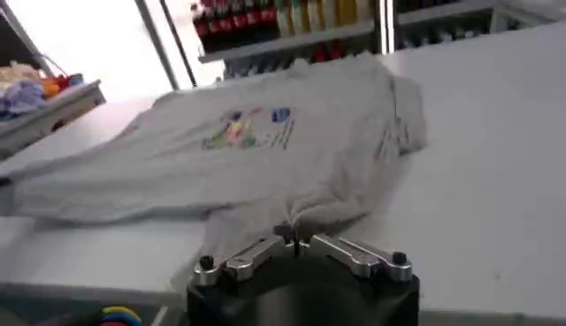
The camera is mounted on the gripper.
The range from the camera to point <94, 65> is 245.1 cm.
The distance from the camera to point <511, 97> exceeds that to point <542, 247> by 20.8 cm.
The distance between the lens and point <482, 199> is 27.9 cm.
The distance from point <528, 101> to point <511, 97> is 2.4 cm.
